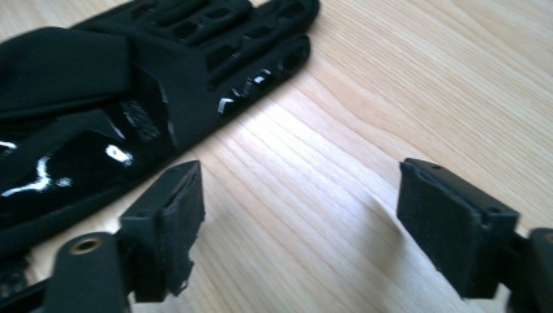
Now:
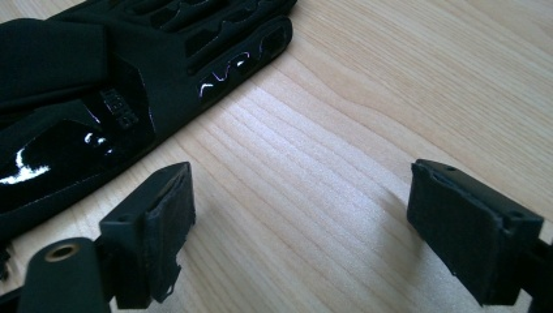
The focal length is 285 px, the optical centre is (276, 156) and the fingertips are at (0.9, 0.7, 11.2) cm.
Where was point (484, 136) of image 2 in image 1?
[497, 164]
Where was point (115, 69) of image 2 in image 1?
[137, 81]
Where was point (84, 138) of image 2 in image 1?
[105, 149]
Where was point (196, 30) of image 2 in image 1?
[217, 45]
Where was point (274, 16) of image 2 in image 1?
[294, 34]
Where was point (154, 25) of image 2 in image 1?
[176, 38]
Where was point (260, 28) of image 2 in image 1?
[280, 45]
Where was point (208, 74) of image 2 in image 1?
[227, 90]
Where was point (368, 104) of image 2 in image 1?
[384, 127]
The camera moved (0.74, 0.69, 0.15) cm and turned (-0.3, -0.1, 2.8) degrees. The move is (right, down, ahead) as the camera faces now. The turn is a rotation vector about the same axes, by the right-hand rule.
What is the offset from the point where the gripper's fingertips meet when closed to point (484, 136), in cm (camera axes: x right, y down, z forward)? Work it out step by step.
In image 1: (497, 164)
Lens distortion: small
Without the rotation = (497, 164) rotated by (0.3, 0.1, -2.8) degrees = (498, 152)
Shift in y = 152 - 136 = 16 px
Pixels from centre = 152 - 156 = -4 px
Depth = (focal length * move down - pixels from centre * move ahead) / shift = (285 * 0.69 - (-4) * 0.15) / 16 = (196.65 - (-0.6)) / 16 = 197.25 / 16 = 12.3 cm
Right of the camera ≈ 9.1 cm
Down from the camera ≈ -0.9 cm
From the fingertips = (right, down, depth) - fingertips = (9.1, -0.9, 12.3) - (0.9, 0.7, 11.2) = (8.2, -1.6, 1.1) cm
Between the fingers? no
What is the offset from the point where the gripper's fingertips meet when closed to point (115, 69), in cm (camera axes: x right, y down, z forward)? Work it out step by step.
In image 1: (137, 81)
Lens distortion: small
Without the rotation = (137, 81) rotated by (0.3, 0.1, -2.8) degrees = (134, 86)
Shift in x = 134 - 115 = 19 px
Pixels from centre = 134 - 276 = -142 px
Depth = (focal length * move right - pixels from centre * move ahead) / shift = (285 * 0.74 - (-142) * 0.15) / 19 = (210.9 - (-21.3)) / 19 = 232.2 / 19 = 12.2 cm
Right of the camera = (x - centre x) * depth / focal length = (115 - 276) * 12.2 / 285 = -6.9 cm
Down from the camera = (y - centre y) * depth / focal length = (69 - 156) * 12.2 / 285 = -3.7 cm
From the fingertips = (right, down, depth) - fingertips = (-6.9, -3.7, 12.2) - (0.9, 0.7, 11.2) = (-7.8, -4.4, 1.0) cm
Between the fingers? no
